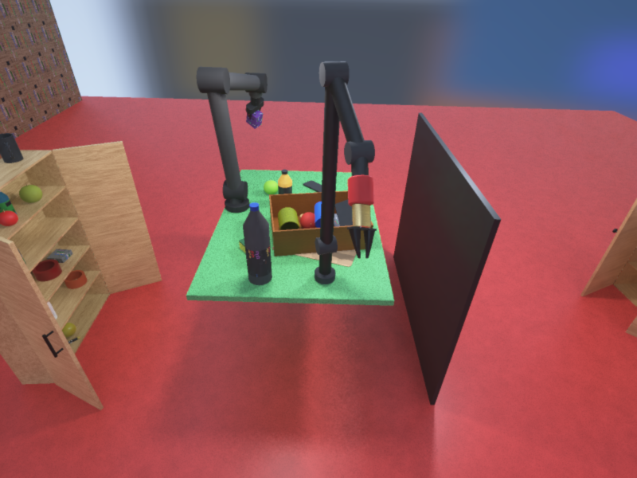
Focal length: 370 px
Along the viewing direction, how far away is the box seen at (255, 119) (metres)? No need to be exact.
2.0
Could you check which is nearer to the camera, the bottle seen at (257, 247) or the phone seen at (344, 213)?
bottle
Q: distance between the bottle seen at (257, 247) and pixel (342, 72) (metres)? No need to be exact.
0.6
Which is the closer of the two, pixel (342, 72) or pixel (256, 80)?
pixel (342, 72)
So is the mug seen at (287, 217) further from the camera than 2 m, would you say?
No
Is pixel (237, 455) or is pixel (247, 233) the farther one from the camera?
pixel (237, 455)
